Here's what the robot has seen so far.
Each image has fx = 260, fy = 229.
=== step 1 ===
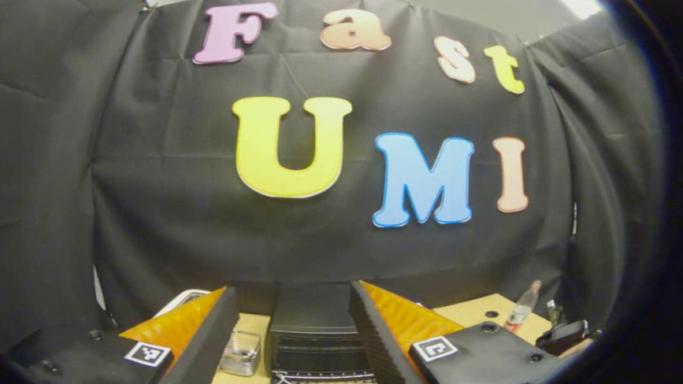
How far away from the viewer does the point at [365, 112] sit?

0.722m

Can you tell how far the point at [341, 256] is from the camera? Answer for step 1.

0.724m

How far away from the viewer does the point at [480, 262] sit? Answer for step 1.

0.796m

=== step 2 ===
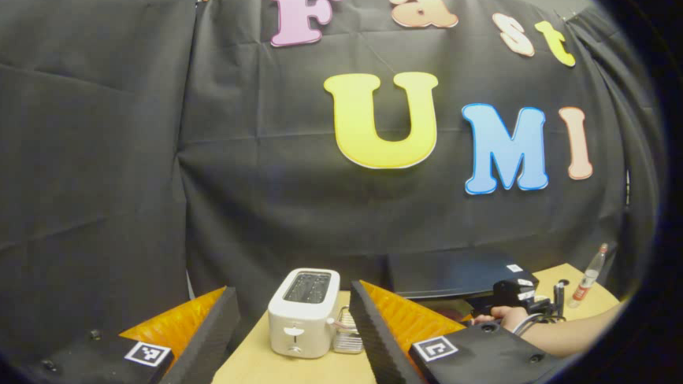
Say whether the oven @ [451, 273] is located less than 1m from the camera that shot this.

yes

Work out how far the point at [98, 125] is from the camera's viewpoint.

0.352m

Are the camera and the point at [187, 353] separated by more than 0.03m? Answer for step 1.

yes

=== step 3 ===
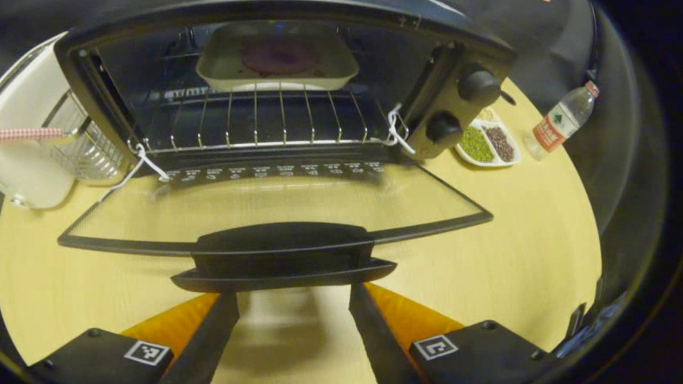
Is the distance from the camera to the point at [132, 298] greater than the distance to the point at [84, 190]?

no

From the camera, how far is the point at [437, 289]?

0.219m

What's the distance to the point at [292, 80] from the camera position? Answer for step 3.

0.212m

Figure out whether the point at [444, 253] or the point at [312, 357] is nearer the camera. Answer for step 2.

the point at [312, 357]

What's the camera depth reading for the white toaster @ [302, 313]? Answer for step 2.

0.431m

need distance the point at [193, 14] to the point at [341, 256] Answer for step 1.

1.114m

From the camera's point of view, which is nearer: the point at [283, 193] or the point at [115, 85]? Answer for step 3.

the point at [115, 85]

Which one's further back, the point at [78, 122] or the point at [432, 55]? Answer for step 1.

the point at [432, 55]

